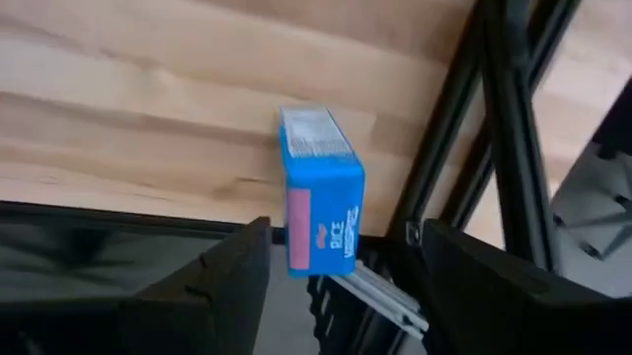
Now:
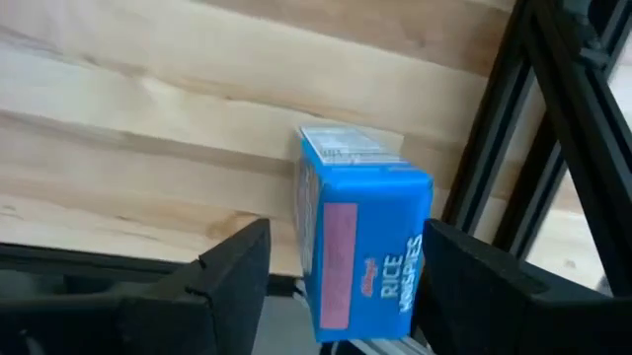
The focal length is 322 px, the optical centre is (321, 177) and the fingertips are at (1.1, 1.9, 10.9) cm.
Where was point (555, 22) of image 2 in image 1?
[498, 32]
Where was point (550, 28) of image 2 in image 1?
[494, 37]
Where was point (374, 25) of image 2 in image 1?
[355, 22]
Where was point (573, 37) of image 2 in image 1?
[508, 48]
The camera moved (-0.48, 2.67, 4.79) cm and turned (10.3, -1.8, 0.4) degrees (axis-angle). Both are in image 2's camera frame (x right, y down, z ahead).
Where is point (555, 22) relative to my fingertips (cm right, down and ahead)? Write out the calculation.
In image 1: (498, 32)
Lens distortion: small
Corrected for the turn = (498, 32) rotated by (-10.3, 1.8, -0.4) degrees = (499, 94)
Disparity in y = 94 - 22 = 72 px
Pixels from centre = 94 - 177 = -83 px
Depth = (focal length * move down - pixels from centre * move ahead) / disparity = (322 * 2.67 - (-83) * 4.79) / 72 = (859.74 - (-397.57)) / 72 = 1257.31 / 72 = 17.5 cm
Right of the camera ≈ 12.9 cm
Down from the camera ≈ -8.6 cm
Offset = (right, down, depth) - fingertips = (12.9, -8.6, 17.5) - (1.1, 1.9, 10.9) = (11.8, -10.5, 6.6) cm
Is that point where the fingertips would close? no
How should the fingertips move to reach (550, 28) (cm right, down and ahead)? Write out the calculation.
In image 1: (494, 37)
Lens distortion: small
Corrected for the turn = (494, 37) rotated by (-10.3, 1.8, -0.4) degrees = (496, 99)
Disparity in y = 99 - 28 = 71 px
Pixels from centre = 99 - 177 = -78 px
Depth = (focal length * move down - pixels from centre * move ahead) / disparity = (322 * 2.67 - (-78) * 4.79) / 71 = (859.74 - (-373.62)) / 71 = 1233.36 / 71 = 17.4 cm
Right of the camera ≈ 12.6 cm
Down from the camera ≈ -8.2 cm
Offset = (right, down, depth) - fingertips = (12.6, -8.2, 17.4) - (1.1, 1.9, 10.9) = (11.5, -10.1, 6.5) cm
Is that point where the fingertips would close? no
